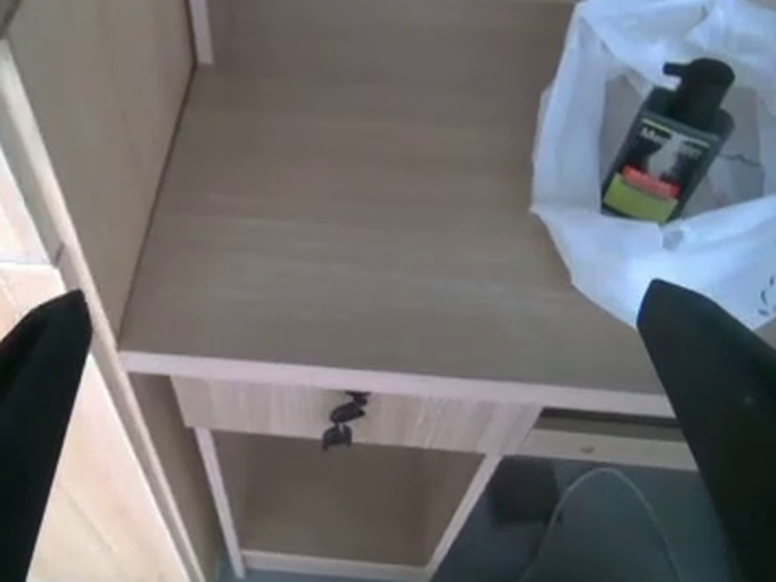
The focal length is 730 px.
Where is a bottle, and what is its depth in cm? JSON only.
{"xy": [680, 127], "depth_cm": 50.5}
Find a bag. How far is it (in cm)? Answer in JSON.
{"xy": [715, 25], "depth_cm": 58.4}
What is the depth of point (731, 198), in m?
0.597
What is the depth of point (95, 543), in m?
0.834
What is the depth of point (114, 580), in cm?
97.2
